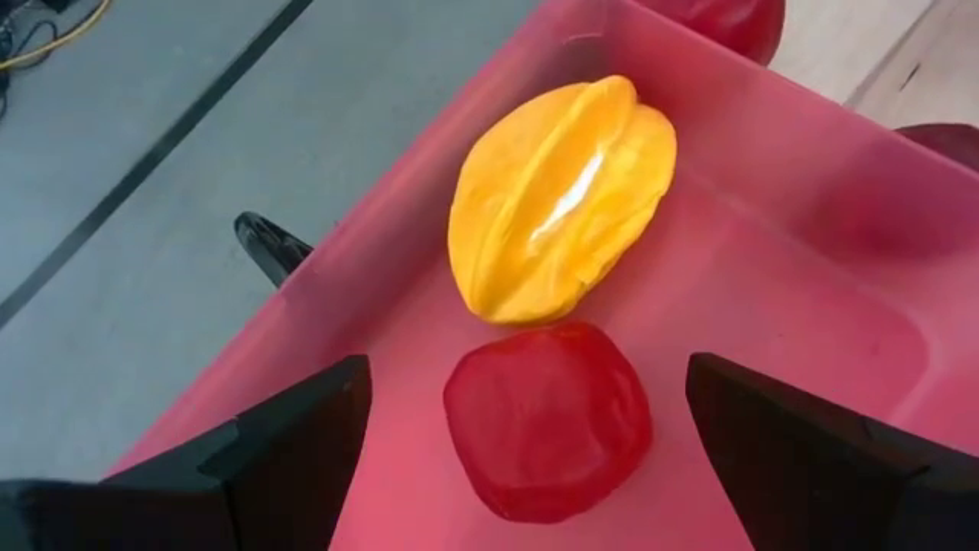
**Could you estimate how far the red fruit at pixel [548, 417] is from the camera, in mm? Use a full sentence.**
Looking through the camera, the red fruit at pixel [548, 417] is about 138mm away.

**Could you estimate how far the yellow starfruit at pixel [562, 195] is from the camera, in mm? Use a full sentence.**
Looking through the camera, the yellow starfruit at pixel [562, 195] is about 164mm away.

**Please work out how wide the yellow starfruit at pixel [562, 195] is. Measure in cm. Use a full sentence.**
The span of the yellow starfruit at pixel [562, 195] from edge to edge is 9.3cm.

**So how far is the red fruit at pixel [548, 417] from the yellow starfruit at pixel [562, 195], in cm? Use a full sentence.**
distance from the red fruit at pixel [548, 417] to the yellow starfruit at pixel [562, 195] is roughly 7.1cm

